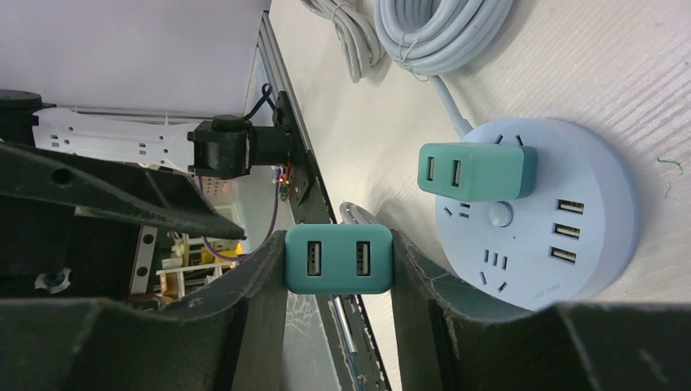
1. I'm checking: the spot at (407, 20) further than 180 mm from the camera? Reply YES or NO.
YES
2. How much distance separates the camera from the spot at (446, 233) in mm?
236 mm
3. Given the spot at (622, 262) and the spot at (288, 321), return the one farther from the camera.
the spot at (288, 321)
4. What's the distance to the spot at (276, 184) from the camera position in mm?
639 mm
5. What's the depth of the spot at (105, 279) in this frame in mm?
203 mm
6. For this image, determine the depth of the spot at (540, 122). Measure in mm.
176 mm
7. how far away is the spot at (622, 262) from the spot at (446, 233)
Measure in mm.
96 mm
